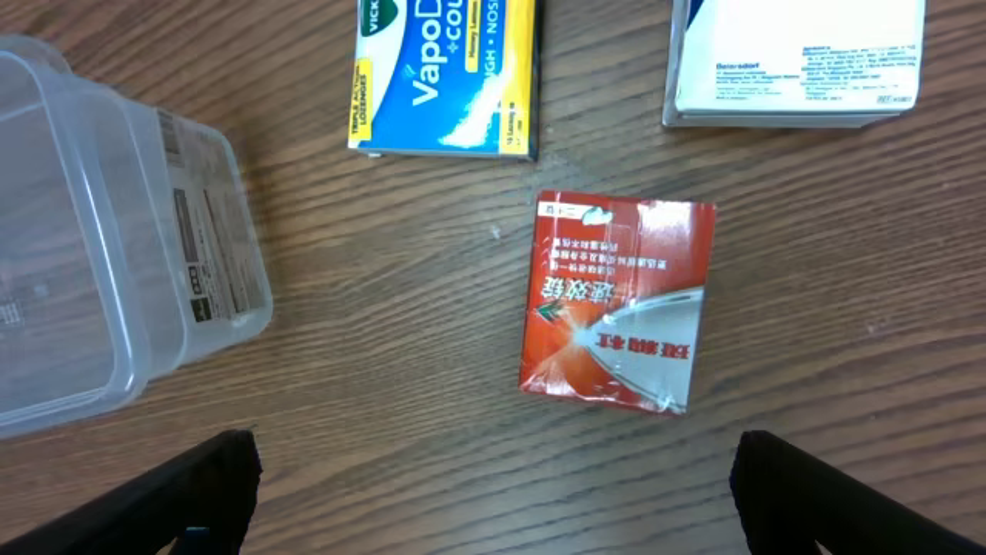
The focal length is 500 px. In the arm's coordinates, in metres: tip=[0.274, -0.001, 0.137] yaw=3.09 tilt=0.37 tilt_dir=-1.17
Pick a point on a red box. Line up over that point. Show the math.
Red box: at (621, 247)
Where the gripper would land: (536, 331)
Offset right in the image ≈ 0.034 m
Offset up in the image ≈ 0.036 m
Image right, in the arm's axes = (cos(yaw), sin(yaw)) = (cos(3.09), sin(3.09)) = (-0.999, 0.052)
Image up, in the arm's axes = (-sin(yaw), cos(yaw)) = (-0.052, -0.999)
Move = offset right · image right + offset up · image up = 0.034 · (-0.999, 0.052) + 0.036 · (-0.052, -0.999) = (-0.036, -0.034) m
Goal = tip + move = (0.274, -0.001) + (-0.036, -0.034) = (0.238, -0.035) m
Distance to move = √((-0.036)² + (-0.034)²) = 0.050 m
Lined up already (within 0.02 m)? 0.050 ≥ 0.02, so no
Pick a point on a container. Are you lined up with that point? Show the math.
Container: at (134, 287)
Where the gripper would land: (536, 331)
Offset right in the image ≈ -0.131 m
Offset up in the image ≈ 0.023 m
Image right, in the arm's axes = (cos(yaw), sin(yaw)) = (cos(3.09), sin(3.09)) = (-0.999, 0.052)
Image up, in the arm's axes = (-sin(yaw), cos(yaw)) = (-0.052, -0.999)
Move = offset right · image right + offset up · image up = -0.131 · (-0.999, 0.052) + 0.023 · (-0.052, -0.999) = (0.130, -0.030) m
Goal = tip + move = (0.274, -0.001) + (0.130, -0.030) = (0.404, -0.031) m
Distance to move = √(0.130² + (-0.030)²) = 0.133 m
Lined up (within 0.02 m)? 0.133 ≥ 0.02, so no
